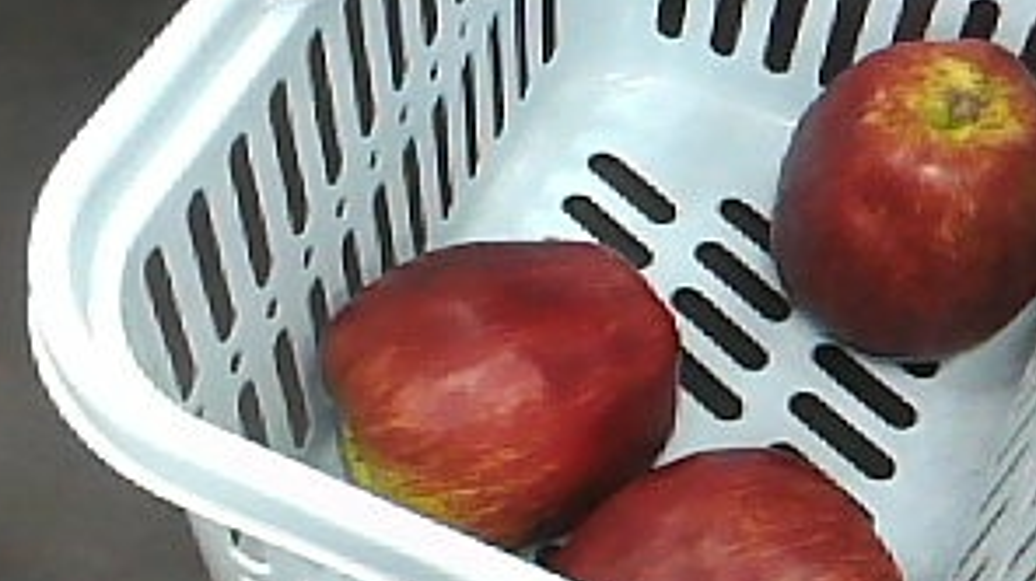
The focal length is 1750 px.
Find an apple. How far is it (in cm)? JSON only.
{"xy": [925, 201], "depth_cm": 40.1}
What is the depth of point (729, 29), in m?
0.494
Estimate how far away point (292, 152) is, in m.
0.373
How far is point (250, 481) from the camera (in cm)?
27.7
